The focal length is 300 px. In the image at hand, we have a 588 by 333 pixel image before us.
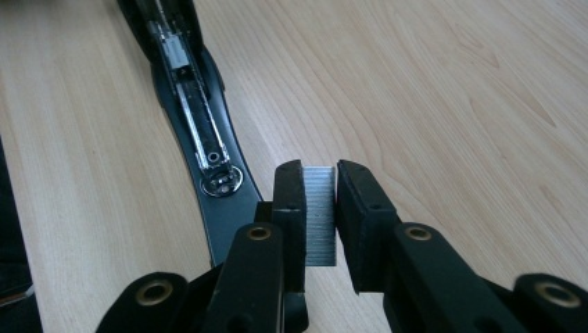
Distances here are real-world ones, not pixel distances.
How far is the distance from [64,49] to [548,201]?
0.424 metres

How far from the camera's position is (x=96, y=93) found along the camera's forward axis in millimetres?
250

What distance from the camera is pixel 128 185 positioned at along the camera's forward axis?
0.726 feet

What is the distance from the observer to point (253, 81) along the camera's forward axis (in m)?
0.263

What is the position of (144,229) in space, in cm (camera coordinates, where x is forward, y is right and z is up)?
(21.0, -10.4, -4.4)

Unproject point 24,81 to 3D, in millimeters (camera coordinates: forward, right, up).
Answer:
(251, -226, 71)

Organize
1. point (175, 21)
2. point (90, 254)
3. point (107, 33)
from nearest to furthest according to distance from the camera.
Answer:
1. point (90, 254)
2. point (175, 21)
3. point (107, 33)

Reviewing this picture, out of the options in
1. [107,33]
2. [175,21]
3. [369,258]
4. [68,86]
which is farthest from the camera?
[107,33]

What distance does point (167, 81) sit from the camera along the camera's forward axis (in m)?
0.235

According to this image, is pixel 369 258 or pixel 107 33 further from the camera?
pixel 107 33

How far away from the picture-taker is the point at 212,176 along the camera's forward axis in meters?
0.208

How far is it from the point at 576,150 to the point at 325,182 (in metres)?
0.276

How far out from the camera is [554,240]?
22.1 cm

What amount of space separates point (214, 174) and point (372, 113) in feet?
0.459

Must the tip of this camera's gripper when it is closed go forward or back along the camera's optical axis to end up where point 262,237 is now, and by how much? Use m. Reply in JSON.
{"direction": "back", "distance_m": 0.044}

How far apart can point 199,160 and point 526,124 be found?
0.275 metres

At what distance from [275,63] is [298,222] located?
8.84 inches

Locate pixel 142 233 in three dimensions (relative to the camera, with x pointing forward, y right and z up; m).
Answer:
(0.209, -0.105, -0.047)

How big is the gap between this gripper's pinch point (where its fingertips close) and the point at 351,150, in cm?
13.6

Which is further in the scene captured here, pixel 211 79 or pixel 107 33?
pixel 107 33

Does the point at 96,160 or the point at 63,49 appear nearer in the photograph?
the point at 96,160

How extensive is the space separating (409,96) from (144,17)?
221 millimetres

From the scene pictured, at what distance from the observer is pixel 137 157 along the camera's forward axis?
230 millimetres

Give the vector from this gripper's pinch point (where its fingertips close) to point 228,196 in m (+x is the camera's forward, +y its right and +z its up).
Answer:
(0.094, -0.053, -0.014)

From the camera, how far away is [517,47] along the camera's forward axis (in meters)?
0.294

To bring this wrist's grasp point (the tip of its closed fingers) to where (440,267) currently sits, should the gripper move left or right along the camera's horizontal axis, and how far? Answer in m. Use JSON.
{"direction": "right", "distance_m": 0.020}

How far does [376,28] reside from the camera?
29.4 centimetres
